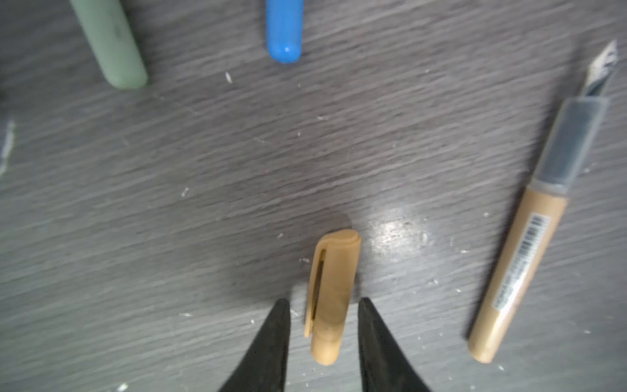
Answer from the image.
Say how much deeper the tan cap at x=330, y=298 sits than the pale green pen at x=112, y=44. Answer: ~25 millimetres
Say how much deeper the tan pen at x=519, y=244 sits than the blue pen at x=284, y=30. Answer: ~25 millimetres
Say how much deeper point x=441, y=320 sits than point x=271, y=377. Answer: ~36 millimetres
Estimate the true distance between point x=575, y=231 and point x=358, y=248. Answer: ~95 millimetres
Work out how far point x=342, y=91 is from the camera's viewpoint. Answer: ~74 millimetres
